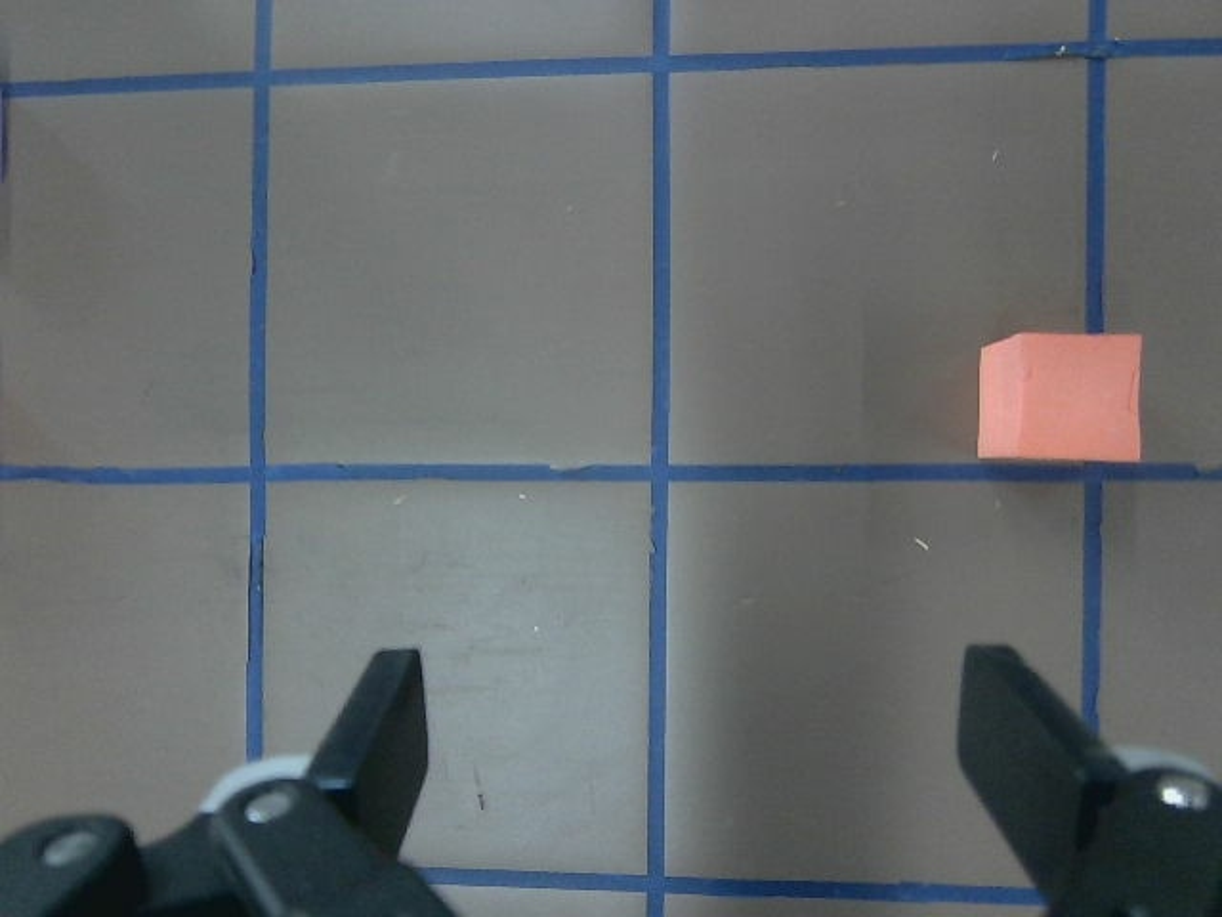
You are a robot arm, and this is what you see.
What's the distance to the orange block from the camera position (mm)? 441
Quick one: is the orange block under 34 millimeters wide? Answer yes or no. no
